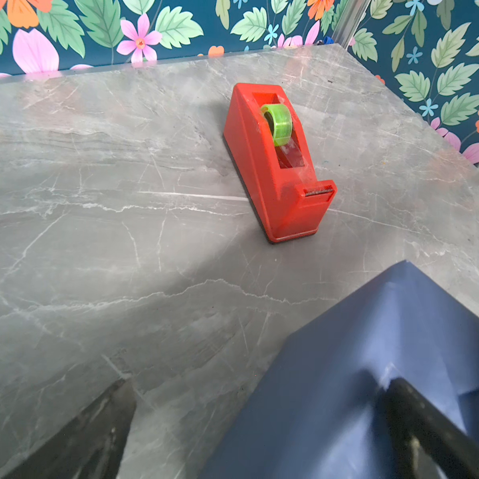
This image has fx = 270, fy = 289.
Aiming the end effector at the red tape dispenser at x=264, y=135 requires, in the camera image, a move up.
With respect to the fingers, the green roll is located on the right.
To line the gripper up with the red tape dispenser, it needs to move 0.7cm right.
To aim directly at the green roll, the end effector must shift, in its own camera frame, up.
